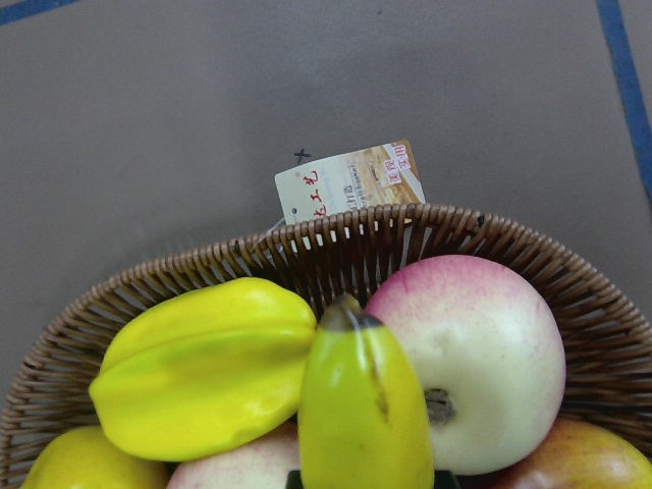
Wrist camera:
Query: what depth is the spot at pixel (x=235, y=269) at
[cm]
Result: 21.7 cm.
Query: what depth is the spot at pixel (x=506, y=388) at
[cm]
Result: 15.6 cm.
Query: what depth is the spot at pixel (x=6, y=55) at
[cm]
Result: 27.9 cm.
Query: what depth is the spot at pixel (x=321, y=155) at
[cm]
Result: 25.3 cm.
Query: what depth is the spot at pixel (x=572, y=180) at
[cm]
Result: 23.6 cm.
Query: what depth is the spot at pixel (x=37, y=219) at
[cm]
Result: 27.4 cm.
